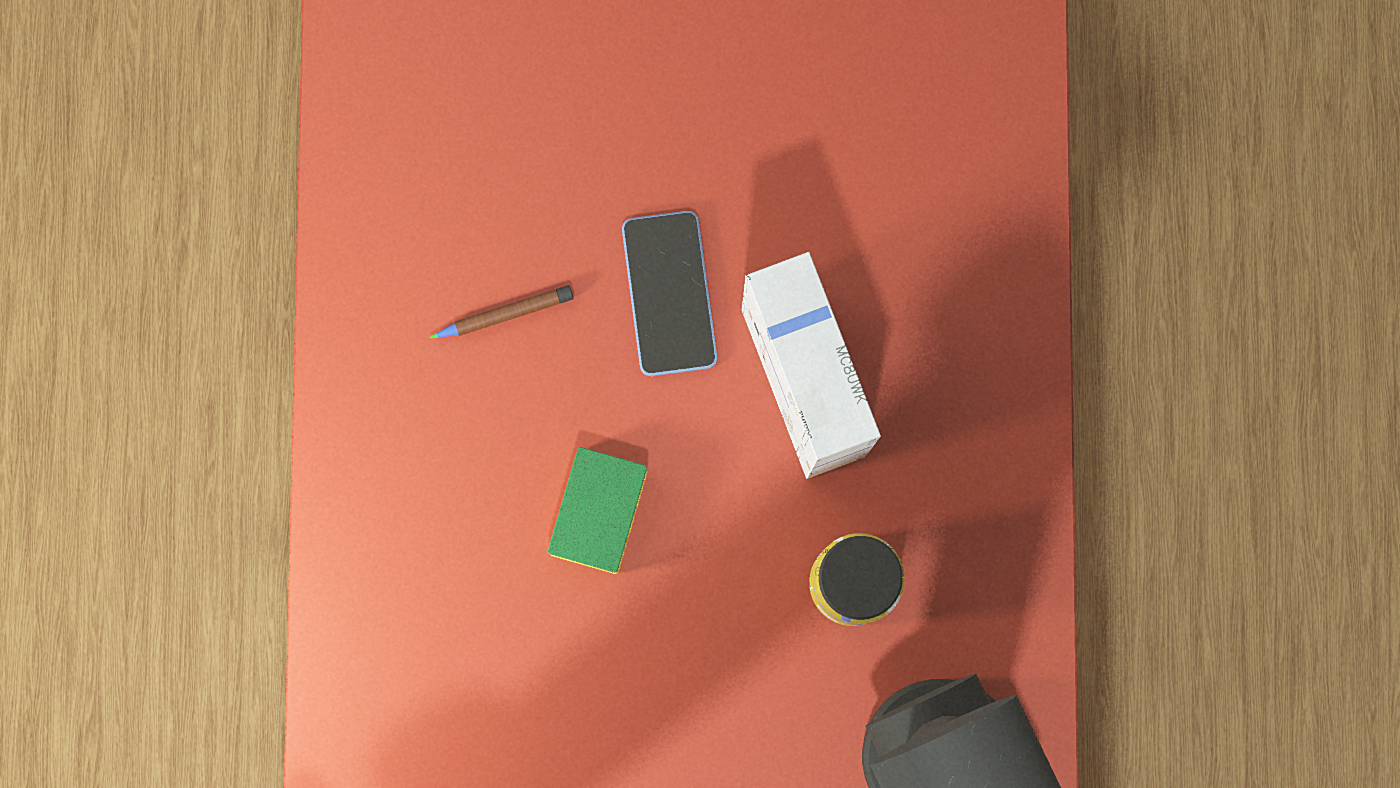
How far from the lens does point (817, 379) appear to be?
202.7 cm

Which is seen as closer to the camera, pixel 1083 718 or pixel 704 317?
pixel 704 317

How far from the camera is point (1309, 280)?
2997mm

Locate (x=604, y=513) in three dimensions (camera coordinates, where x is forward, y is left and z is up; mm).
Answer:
(2177, 85, -107)

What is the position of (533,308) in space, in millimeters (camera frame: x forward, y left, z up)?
(2219, 151, 78)

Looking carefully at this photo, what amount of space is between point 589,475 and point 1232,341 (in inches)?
43.76

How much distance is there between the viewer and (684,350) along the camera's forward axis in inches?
87.34

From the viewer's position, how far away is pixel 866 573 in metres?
2.080

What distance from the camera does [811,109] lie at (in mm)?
2253

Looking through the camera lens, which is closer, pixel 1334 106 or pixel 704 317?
pixel 704 317

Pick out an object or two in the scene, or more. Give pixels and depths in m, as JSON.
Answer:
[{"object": "box", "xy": [808, 365], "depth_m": 2.028}, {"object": "jar", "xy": [857, 580], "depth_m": 2.080}]

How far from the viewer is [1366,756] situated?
2.931m

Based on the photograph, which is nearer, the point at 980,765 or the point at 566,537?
the point at 980,765

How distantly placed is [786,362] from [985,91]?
15.36 inches

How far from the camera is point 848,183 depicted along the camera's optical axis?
7.365 feet

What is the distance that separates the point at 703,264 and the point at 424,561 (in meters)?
0.370

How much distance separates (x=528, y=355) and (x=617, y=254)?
123 millimetres

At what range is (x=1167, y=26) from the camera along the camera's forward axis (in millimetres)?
3034
